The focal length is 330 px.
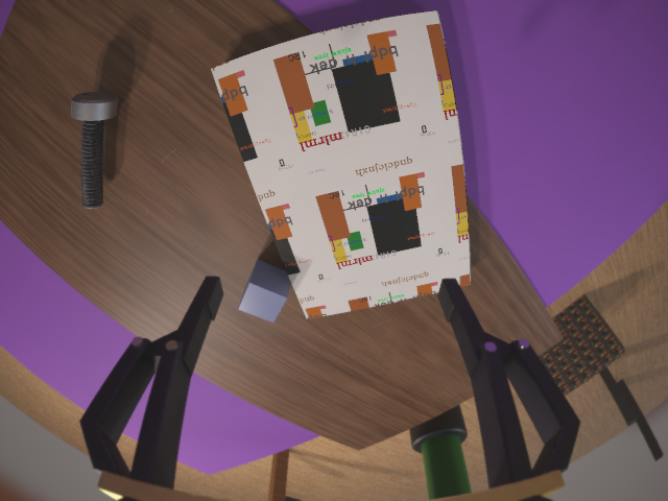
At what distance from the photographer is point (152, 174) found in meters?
0.236

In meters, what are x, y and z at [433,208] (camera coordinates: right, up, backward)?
(0.073, 0.031, -0.235)

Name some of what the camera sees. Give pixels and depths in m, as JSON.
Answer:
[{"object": "book", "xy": [356, 160], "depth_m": 0.217}, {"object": "block", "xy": [265, 291], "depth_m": 0.255}, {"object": "bolt", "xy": [93, 141], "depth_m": 0.194}]

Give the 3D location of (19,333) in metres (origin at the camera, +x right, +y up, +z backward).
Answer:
(-0.529, -0.140, -0.364)

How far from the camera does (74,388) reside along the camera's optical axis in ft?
1.421

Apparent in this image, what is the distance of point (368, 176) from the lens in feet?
0.731

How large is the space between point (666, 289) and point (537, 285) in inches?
78.60

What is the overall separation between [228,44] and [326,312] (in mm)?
229

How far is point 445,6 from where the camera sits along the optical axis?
0.567 feet

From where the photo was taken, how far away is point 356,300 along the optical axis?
0.281 m

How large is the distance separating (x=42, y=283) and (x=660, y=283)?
238.6cm

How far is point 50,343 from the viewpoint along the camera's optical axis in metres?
0.368

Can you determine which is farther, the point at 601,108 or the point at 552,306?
the point at 552,306

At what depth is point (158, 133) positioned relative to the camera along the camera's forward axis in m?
0.218

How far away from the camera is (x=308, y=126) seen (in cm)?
20.5

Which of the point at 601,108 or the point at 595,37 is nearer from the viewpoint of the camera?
the point at 595,37

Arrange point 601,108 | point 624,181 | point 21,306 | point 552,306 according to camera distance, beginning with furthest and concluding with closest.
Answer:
point 552,306 > point 21,306 > point 624,181 > point 601,108

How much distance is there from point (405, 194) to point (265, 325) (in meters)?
0.188
